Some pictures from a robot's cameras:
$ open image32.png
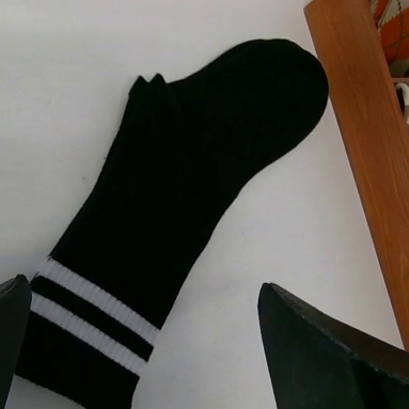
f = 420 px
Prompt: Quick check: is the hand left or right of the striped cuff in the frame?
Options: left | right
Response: right

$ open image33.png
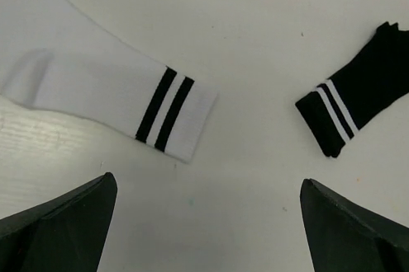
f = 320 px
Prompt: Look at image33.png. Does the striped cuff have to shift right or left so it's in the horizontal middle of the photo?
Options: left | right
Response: left

